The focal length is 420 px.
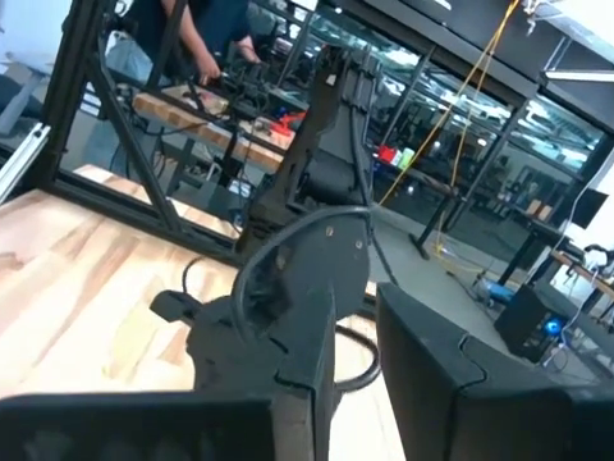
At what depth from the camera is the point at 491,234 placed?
5.054m

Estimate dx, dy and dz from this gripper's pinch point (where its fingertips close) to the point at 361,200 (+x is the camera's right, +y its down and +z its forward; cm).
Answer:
(3.4, -4.4, 26.1)

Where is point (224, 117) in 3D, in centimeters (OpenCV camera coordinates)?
(-36.1, -49.8, 184.4)

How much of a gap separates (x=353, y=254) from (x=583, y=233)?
416.2 cm

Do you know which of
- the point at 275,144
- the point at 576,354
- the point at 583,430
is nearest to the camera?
the point at 583,430

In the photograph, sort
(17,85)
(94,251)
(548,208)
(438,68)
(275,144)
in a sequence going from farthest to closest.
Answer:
(438,68)
(548,208)
(17,85)
(275,144)
(94,251)

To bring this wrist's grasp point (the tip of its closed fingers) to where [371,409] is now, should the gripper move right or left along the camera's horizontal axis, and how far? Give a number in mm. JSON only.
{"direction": "right", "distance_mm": 74}

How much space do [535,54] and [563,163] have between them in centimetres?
131.6

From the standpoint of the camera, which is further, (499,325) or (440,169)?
(440,169)

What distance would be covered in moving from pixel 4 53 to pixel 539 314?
3.836 meters

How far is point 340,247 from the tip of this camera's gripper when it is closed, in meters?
0.177

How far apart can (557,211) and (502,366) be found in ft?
15.282

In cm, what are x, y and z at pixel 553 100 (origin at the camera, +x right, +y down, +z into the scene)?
(285.3, -150.3, 466.8)

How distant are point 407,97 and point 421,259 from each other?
183.1 cm

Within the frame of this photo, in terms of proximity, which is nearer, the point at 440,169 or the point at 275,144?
the point at 275,144

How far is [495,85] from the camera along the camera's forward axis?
4632 mm

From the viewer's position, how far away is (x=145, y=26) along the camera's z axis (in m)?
1.801

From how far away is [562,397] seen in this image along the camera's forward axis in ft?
0.122

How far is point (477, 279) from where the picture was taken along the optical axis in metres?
4.476

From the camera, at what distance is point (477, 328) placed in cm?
339.3

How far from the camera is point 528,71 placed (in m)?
4.604

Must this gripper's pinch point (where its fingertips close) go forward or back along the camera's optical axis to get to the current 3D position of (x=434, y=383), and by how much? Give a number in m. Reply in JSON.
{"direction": "back", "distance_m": 0.042}

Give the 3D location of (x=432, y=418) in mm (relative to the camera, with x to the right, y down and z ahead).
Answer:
(21, 31, 68)

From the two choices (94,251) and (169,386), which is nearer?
(169,386)

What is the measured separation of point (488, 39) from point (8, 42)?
4.379 metres

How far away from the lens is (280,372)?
0.207 ft

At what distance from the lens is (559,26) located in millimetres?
4281
